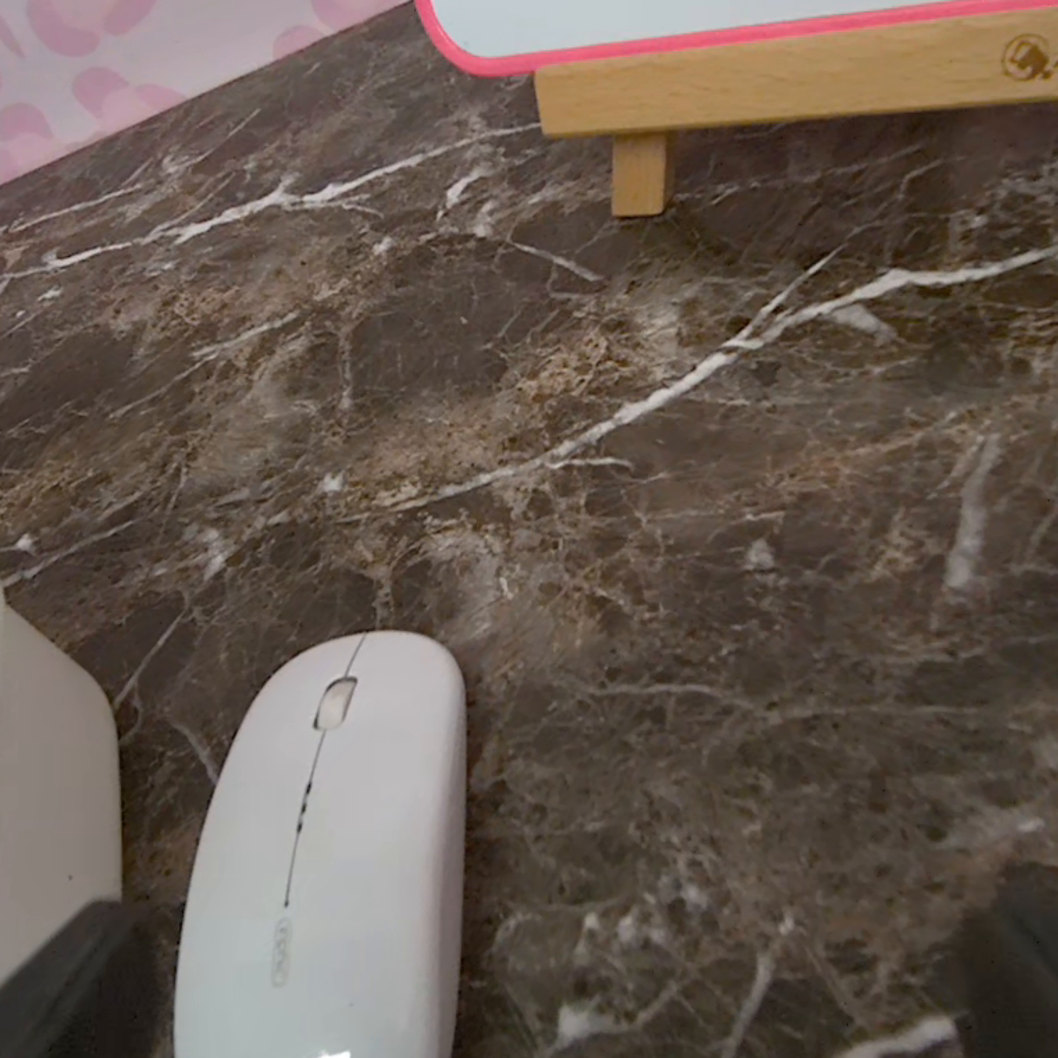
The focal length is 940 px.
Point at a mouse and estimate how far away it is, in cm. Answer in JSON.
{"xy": [316, 983], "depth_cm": 18.0}
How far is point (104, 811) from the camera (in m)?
0.238
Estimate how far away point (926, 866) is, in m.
0.184
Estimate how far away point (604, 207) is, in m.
0.336
